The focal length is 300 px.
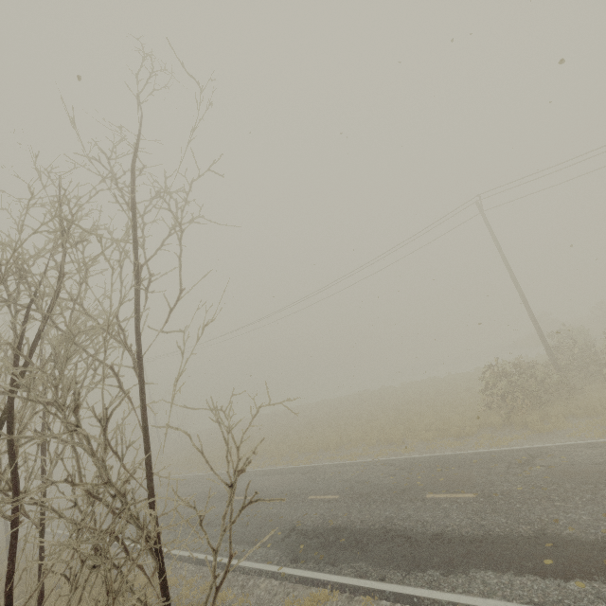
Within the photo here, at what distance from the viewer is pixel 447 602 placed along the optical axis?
20.3 feet

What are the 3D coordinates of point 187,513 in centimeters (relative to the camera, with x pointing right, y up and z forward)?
(-582, -1057, 1520)

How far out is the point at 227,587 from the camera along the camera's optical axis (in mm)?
8891

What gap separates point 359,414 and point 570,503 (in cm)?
1832

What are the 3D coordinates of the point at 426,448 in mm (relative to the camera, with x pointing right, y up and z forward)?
(5862, -6896, 14375)

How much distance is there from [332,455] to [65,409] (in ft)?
54.1

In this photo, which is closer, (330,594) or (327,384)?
(330,594)

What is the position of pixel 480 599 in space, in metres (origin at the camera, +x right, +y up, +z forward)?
(3.50, -5.86, 5.98)

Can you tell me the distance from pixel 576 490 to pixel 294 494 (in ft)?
32.6

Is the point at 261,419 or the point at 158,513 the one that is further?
the point at 261,419

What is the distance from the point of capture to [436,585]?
260 inches

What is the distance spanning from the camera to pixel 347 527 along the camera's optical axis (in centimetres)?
966

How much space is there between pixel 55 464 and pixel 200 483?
17.7 m

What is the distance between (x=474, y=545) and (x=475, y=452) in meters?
5.68

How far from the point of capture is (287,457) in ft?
66.6

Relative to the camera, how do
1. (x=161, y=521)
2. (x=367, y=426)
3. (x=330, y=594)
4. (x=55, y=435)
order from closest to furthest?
(x=55, y=435) → (x=330, y=594) → (x=161, y=521) → (x=367, y=426)

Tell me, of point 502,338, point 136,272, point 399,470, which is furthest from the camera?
point 502,338

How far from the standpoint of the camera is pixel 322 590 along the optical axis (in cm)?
741

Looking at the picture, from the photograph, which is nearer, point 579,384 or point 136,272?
point 136,272
